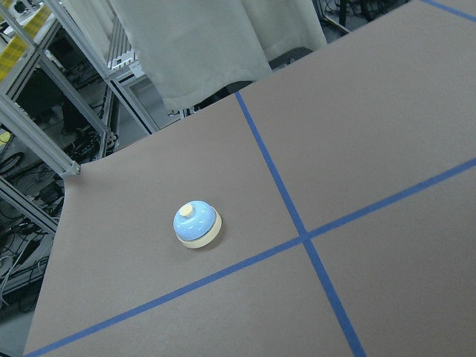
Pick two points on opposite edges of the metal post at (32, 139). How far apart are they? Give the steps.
Real size ≈ 3.8 cm
Endpoints: (27, 145), (42, 130)
Apparent size = sqrt((42 - 27)^2 + (145 - 130)^2) = 21 px
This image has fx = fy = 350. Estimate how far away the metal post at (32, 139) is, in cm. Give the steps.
Distance = focal length * real size / apparent size = 350 * 3.8 / 21 = 63.3 cm
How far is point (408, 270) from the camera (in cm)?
33.7
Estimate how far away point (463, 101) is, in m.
0.450
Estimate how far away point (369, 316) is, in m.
0.324
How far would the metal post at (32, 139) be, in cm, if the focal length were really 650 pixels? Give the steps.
Distance = focal length * real size / apparent size = 650 * 3.8 / 21 = 117.6 cm
